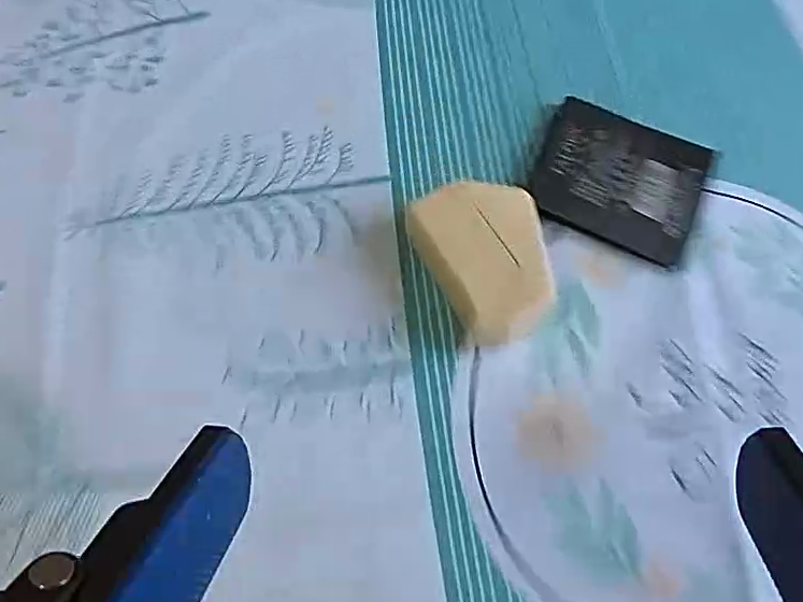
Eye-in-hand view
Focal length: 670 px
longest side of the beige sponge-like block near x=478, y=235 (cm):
6
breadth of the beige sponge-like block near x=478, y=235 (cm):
4
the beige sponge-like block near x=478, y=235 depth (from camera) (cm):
23
